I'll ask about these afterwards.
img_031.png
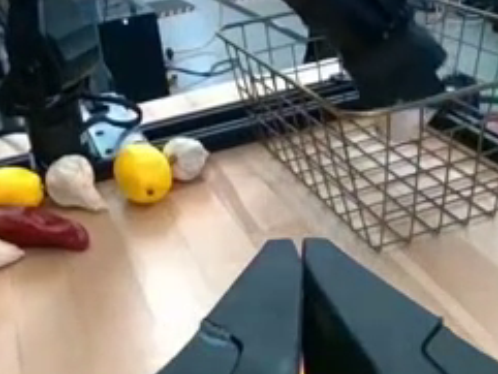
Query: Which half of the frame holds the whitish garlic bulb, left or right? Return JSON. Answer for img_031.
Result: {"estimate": "left"}
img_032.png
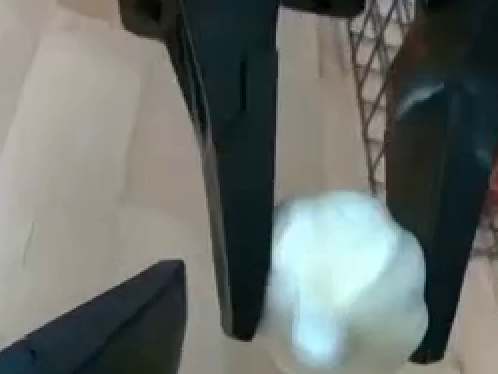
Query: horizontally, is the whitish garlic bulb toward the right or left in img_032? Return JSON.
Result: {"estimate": "right"}
